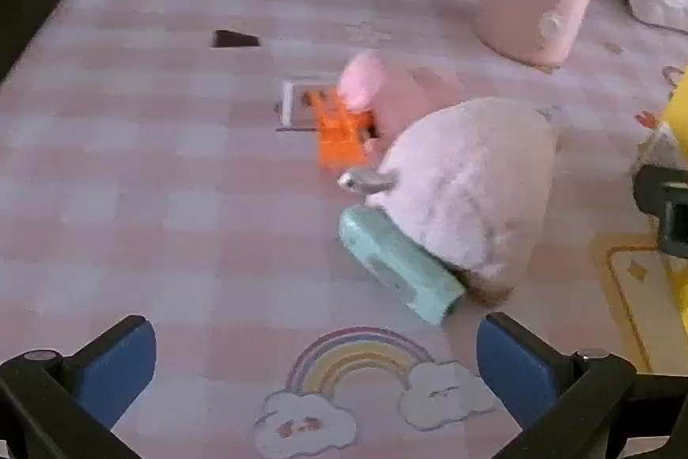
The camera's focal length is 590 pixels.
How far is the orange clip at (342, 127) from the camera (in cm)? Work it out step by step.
True size ≈ 2.9 cm
Edges: (317, 132), (372, 123)
Size in the image = √((372 − 317)² + (132 − 123)²) = 56 px
Distance = focal length × true size / size in the image = 590 × 2.9 / 56 = 30.6 cm
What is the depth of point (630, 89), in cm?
43.9
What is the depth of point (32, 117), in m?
0.322
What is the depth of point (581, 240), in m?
0.310
